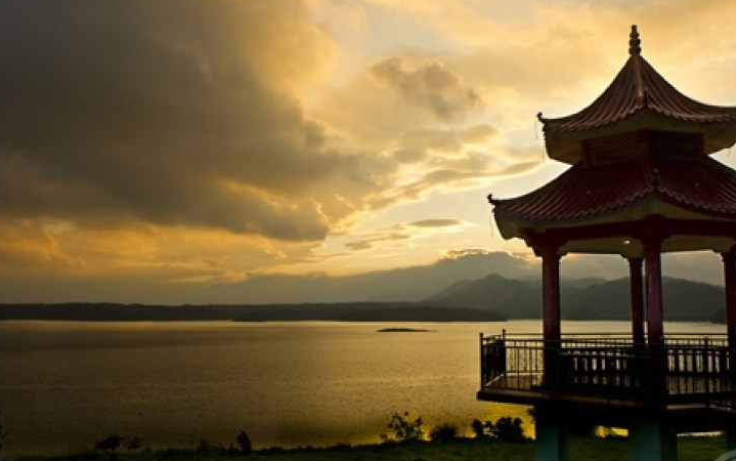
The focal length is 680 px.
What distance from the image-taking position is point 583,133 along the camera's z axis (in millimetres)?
13108

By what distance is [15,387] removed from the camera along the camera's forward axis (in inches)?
3094

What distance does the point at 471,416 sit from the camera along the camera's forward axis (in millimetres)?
51422

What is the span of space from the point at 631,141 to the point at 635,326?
5583 millimetres

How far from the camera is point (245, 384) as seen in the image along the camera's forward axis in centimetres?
8075

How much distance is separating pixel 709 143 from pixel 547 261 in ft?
13.9

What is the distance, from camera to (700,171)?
42.1 ft

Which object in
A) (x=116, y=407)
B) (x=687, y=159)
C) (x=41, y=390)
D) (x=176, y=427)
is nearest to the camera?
(x=687, y=159)

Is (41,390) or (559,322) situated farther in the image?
(41,390)

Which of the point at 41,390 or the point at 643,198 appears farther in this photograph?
the point at 41,390

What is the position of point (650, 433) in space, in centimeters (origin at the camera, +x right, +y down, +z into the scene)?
(469, 337, 1105)

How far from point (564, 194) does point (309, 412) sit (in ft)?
154

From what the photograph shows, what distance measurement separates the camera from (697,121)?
12.4 metres

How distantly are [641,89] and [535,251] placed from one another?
3.96 meters

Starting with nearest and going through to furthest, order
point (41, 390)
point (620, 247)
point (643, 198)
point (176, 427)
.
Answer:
1. point (643, 198)
2. point (620, 247)
3. point (176, 427)
4. point (41, 390)

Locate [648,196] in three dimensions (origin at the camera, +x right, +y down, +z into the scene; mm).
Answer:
(4687, -572, 11014)

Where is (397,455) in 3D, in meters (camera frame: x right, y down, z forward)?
(1.17, 8.59, 26.18)

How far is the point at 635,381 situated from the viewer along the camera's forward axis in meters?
11.3

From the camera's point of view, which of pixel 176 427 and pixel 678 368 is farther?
pixel 176 427

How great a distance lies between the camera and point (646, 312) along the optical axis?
12.6m

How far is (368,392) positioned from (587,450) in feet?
151

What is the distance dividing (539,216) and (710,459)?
18.3 meters

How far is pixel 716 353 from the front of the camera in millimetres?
11986
